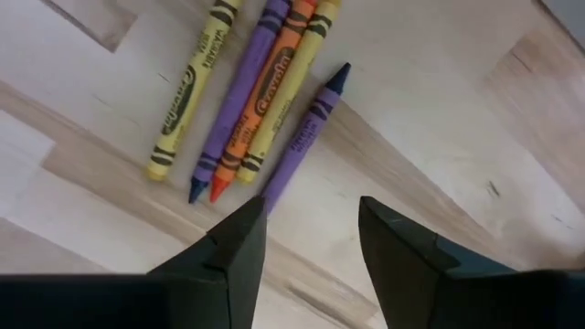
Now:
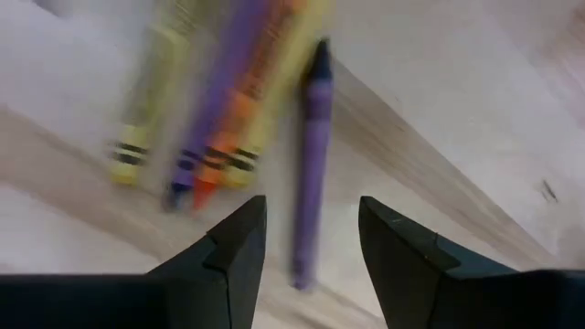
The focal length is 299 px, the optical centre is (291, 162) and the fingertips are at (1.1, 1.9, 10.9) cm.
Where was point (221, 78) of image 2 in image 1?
[237, 100]
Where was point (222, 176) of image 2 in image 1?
[235, 176]
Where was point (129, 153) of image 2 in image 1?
[162, 156]
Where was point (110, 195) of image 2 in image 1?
[145, 188]
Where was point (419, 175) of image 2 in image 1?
[388, 175]
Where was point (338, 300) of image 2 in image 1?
[323, 274]
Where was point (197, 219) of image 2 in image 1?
[213, 209]
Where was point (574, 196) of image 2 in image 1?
[514, 194]
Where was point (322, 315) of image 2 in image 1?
[310, 288]
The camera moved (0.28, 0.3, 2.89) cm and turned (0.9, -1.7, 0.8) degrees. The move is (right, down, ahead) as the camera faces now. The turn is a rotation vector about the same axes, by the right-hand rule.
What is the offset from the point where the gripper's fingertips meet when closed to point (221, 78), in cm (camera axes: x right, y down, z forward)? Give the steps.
Same point in image 1: (237, 100)
Lens distortion: small
Corrected for the turn = (237, 100) rotated by (-0.9, 1.7, -0.8) degrees = (245, 106)
Shift in y = 106 − 78 = 28 px
Pixels from centre = 106 − 162 = -56 px
Depth = (focal length × move down − pixels from centre × move ahead) / shift = (299 × 0.3 − (-56) × 2.89) / 28 = (89.7 − (-161.84)) / 28 = 251.54 / 28 = 9.0 cm
Right of the camera = (x − centre x) × depth / focal length = (221 − 291) × 9.0 / 299 = -2.1 cm
Down from the camera = (y − centre y) × depth / focal length = (78 − 162) × 9.0 / 299 = -2.5 cm
From the fingertips = (right, down, depth) − fingertips = (-2.1, -2.5, 9.0) − (1.1, 1.9, 10.9) = (-3.2, -4.4, -1.9) cm
Between the fingers? no
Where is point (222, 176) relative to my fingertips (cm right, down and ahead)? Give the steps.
Same point in image 1: (235, 176)
Lens distortion: small
Corrected for the turn = (235, 176) rotated by (-0.9, 1.7, -0.8) degrees = (244, 181)
Shift in x = 244 − 222 = 22 px
Pixels from centre = 244 − 291 = -47 px
Depth = (focal length × move right − pixels from centre × move ahead) / shift = (299 × 0.28 − (-47) × 2.89) / 22 = (83.72 − (-135.83)) / 22 = 219.55 / 22 = 10.0 cm
Right of the camera = (x − centre x) × depth / focal length = (222 − 291) × 10.0 / 299 = -2.3 cm
Down from the camera = (y − centre y) × depth / focal length = (176 − 162) × 10.0 / 299 = 0.5 cm
From the fingertips = (right, down, depth) − fingertips = (-2.3, 0.5, 10.0) − (1.1, 1.9, 10.9) = (-3.4, -1.4, -0.9) cm
Between the fingers? maybe
